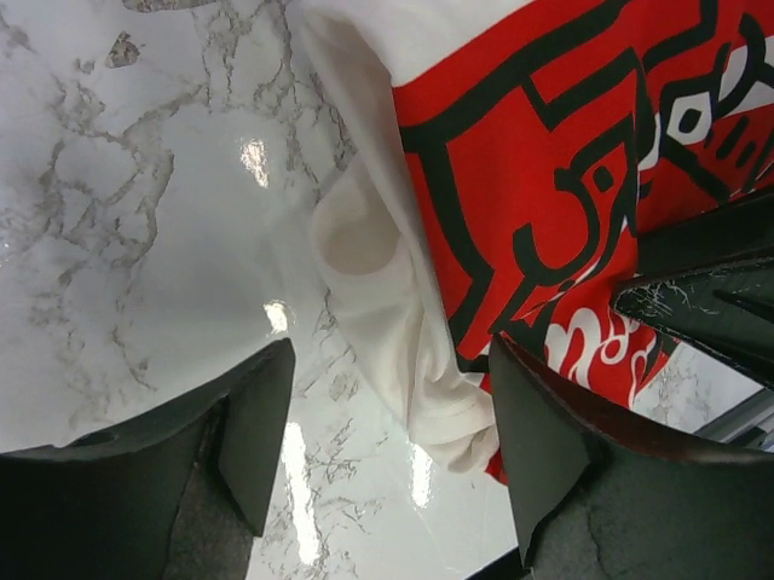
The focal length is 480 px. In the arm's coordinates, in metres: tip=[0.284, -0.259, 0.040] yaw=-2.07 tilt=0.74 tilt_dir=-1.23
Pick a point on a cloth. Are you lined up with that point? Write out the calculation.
Cloth: pixel (533, 133)
Spot straight below the gripper: (347, 319)
Gap right in the image ≈ 0.046 m
Gap up in the image ≈ 0.065 m
Image right, in the arm's axes = (cos(yaw), sin(yaw)) = (cos(-2.07), sin(-2.07)) = (-0.479, -0.878)
Image up, in the arm's axes = (-sin(yaw), cos(yaw)) = (0.878, -0.479)
Move = gap right × image right + gap up × image up = 0.046 × (-0.479, -0.878) + 0.065 × (0.878, -0.479) = (0.035, -0.072) m
Goal = tip + move = (0.284, -0.259) + (0.035, -0.072) = (0.319, -0.331) m
Distance to move = √(0.035² + (-0.072)²) = 0.080 m
Lined up (within 0.02 m)? 0.080 ≥ 0.02, so no
